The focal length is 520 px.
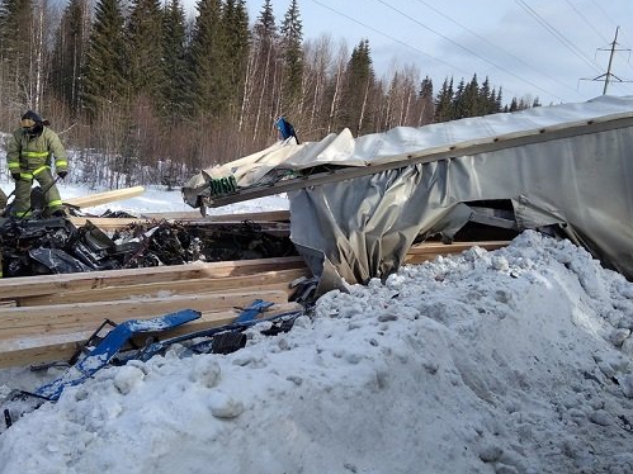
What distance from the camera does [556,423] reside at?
135 inches

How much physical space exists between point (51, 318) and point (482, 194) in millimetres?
5082

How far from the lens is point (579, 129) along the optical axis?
667cm

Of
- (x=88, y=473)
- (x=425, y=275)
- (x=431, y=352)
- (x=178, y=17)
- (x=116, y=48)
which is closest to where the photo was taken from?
(x=88, y=473)

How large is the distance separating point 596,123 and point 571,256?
6.03ft

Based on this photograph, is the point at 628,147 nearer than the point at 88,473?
No

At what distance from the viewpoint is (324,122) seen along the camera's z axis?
4300 centimetres

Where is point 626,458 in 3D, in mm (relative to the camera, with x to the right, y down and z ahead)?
(1787, 1278, 3142)

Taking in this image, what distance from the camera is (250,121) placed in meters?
36.8

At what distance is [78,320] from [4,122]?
882 inches

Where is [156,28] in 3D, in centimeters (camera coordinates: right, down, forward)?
(-1109, -1448, 3508)

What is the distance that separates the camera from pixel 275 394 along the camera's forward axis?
260cm

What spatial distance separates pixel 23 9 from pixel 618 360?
41309 mm

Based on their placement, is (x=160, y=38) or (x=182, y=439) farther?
(x=160, y=38)

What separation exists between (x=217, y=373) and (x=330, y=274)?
3270 mm

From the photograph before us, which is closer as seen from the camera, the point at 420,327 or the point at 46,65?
the point at 420,327

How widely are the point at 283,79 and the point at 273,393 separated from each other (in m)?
38.8

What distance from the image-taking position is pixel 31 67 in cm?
3312

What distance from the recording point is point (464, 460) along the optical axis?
286 centimetres

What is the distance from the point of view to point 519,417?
3351 mm

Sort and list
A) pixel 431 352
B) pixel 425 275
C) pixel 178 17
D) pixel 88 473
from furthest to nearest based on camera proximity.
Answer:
pixel 178 17 > pixel 425 275 > pixel 431 352 > pixel 88 473

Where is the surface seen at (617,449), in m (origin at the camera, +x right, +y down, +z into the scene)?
(1.80, 1.27, 3.25)

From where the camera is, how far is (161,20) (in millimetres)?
37416
